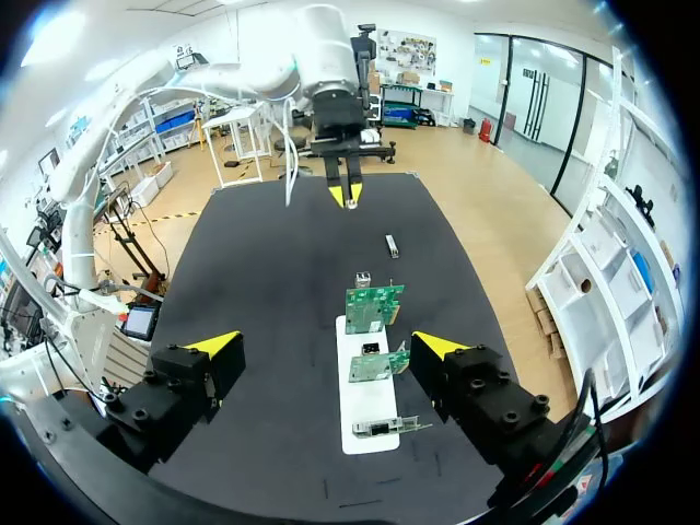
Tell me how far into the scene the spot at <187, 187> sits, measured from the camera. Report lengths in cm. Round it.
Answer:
231 cm, roughly.
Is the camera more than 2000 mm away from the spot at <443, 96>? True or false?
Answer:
True.
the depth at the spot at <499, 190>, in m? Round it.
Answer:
The camera is 2.05 m from the spot at <499, 190>.
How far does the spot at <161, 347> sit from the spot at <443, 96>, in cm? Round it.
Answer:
roughly 520 cm
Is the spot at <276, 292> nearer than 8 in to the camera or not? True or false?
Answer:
False.
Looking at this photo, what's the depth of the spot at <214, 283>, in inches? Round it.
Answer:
Close to 17 in.
